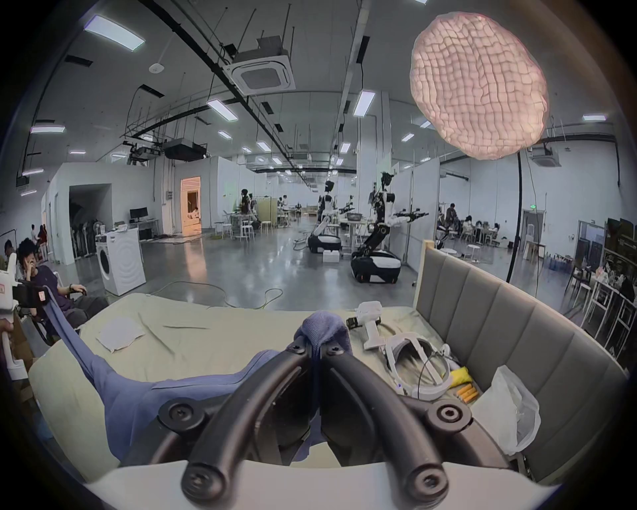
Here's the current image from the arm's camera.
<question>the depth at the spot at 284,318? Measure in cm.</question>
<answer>The camera sees the spot at 284,318 at a depth of 88.9 centimeters.</answer>
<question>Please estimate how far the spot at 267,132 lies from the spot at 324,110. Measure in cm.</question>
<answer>The straight-line distance between the spot at 267,132 and the spot at 324,110 is 217.5 centimeters.</answer>
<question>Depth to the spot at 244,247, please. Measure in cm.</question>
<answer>Seen from the camera, the spot at 244,247 lies at a depth of 441.7 centimeters.</answer>
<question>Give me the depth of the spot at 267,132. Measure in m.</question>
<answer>The spot at 267,132 sits 5.103 meters from the camera.</answer>
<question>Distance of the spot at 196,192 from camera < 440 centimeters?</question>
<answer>no</answer>
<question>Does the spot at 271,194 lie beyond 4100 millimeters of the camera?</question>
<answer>yes</answer>
